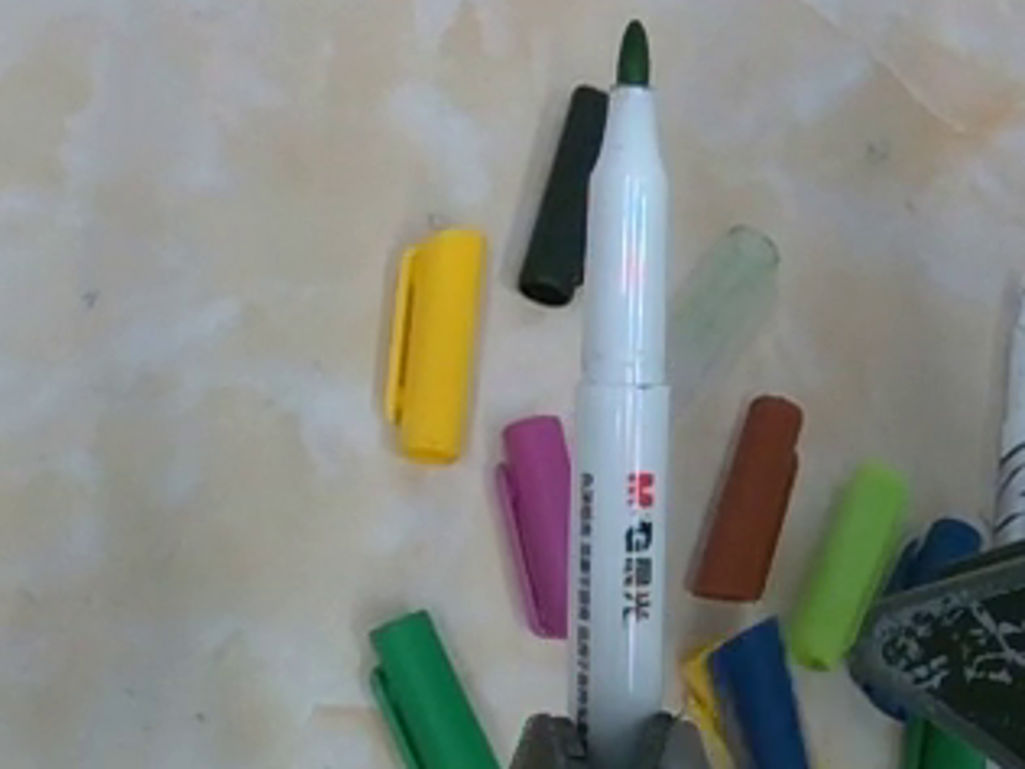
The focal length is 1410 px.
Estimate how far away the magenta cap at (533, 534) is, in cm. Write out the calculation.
Real size ~ 3.8 cm
Opposite edges: (533, 416), (533, 631)
Size in pixels = 631 - 416 = 215 px
Distance from the camera = focal length * real size / size in pixels = 1410 * 3.8 / 215 = 24.9 cm
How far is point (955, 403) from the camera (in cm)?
29.7
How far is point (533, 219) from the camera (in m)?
0.267
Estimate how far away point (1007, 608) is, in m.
0.206
